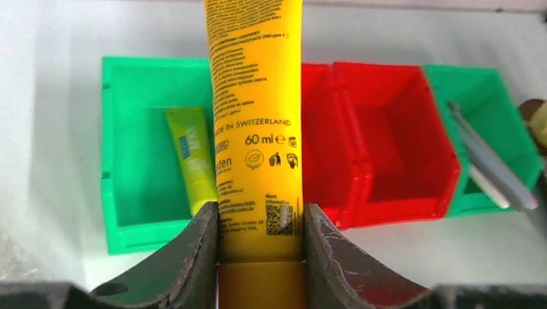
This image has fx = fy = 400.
the point at 380,8 to the point at 195,242 depth separation: 56.0 centimeters
depth of the point at 254,27: 15.3 centimeters
more distant: the point at 71,134 or the point at 238,222: the point at 71,134
the point at 155,210 depth (from camera): 40.9 centimeters
sensor-to-point at 364,177 distance: 40.2 centimeters
3D distance between the point at 254,27 and the point at 364,177: 27.6 centimeters
